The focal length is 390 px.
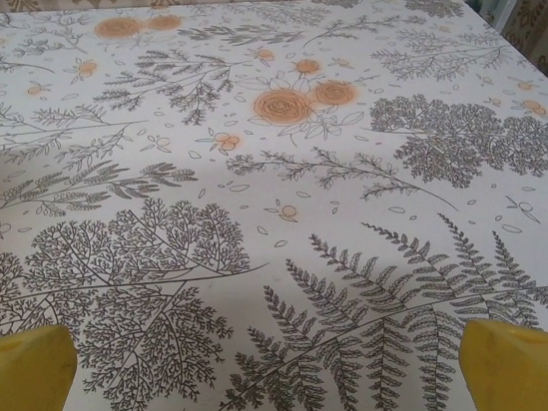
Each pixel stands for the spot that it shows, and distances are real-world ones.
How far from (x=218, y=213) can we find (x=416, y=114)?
15.9 cm

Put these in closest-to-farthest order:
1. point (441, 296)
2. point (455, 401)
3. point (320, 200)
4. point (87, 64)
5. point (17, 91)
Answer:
point (455, 401)
point (441, 296)
point (320, 200)
point (17, 91)
point (87, 64)

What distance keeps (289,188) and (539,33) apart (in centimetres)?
34.8

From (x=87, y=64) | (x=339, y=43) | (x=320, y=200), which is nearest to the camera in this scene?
(x=320, y=200)

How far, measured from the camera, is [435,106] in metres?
0.278

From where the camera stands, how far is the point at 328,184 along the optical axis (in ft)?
0.740

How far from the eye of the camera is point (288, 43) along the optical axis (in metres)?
0.328

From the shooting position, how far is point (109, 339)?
0.164 meters

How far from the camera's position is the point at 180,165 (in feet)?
0.758

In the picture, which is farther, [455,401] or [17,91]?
[17,91]

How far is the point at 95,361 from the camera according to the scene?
15.8 cm

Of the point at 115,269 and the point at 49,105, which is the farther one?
the point at 49,105

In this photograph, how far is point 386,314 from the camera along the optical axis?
0.579 ft

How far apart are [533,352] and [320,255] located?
0.123 metres

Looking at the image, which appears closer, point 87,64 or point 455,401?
point 455,401

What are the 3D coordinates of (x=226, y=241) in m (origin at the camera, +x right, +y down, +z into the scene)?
(-0.024, 0.018, 0.198)

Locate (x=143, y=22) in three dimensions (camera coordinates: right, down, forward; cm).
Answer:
(-11.9, -16.6, 34.3)

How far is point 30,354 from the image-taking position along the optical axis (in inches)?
3.05

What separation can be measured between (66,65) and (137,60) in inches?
2.15

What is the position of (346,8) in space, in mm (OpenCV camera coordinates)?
(71, -193, 375)

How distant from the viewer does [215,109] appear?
10.50 inches

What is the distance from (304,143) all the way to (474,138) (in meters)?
0.113

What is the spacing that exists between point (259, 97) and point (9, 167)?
165mm
